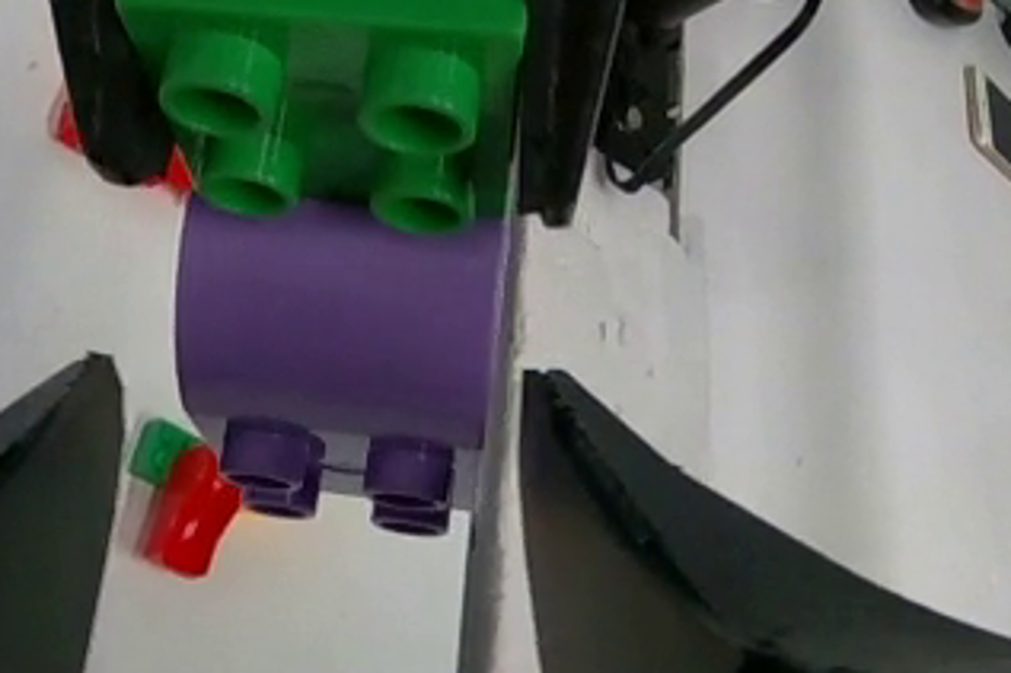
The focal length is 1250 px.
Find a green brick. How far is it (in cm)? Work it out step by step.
Location: (330, 59)
Edges: (145, 56), (514, 86)
Size in pixels = sqrt((514 - 145)**2 + (86 - 56)**2) = 370 px
Physical size ~ 3.0 cm
Depth = focal length * physical size / size in pixels = 1250 * 3.0 / 370 = 10.1 cm
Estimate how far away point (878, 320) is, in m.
0.702
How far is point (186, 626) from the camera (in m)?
0.351
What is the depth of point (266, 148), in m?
0.099
